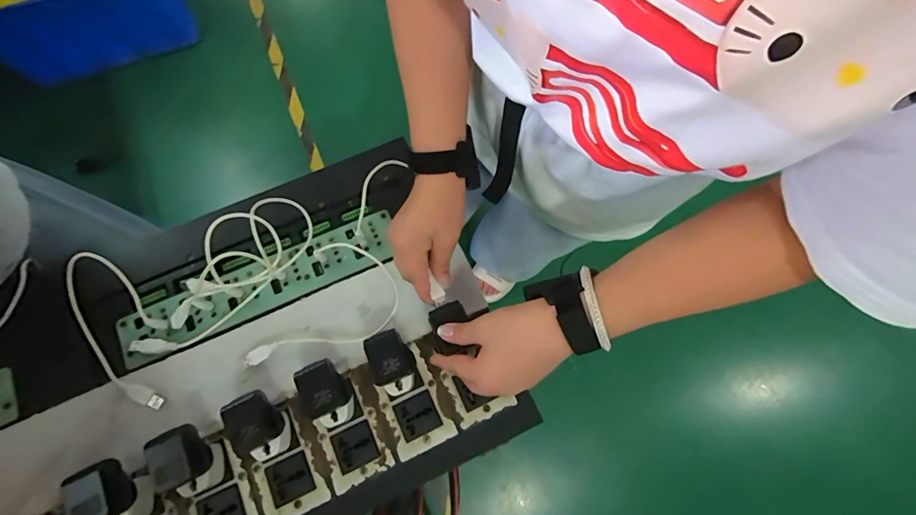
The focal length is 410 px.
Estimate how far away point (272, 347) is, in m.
0.436
